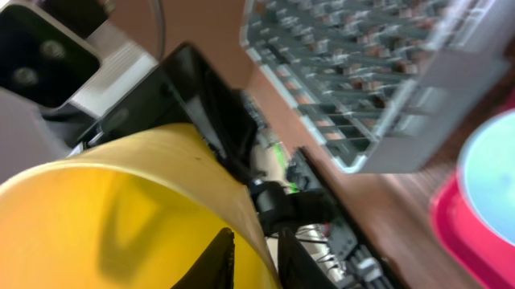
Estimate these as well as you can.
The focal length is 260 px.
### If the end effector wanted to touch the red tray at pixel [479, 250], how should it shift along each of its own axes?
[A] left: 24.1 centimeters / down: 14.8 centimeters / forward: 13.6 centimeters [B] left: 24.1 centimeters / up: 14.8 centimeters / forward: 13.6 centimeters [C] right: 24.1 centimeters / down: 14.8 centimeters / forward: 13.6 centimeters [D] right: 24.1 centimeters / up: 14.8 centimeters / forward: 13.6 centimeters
C

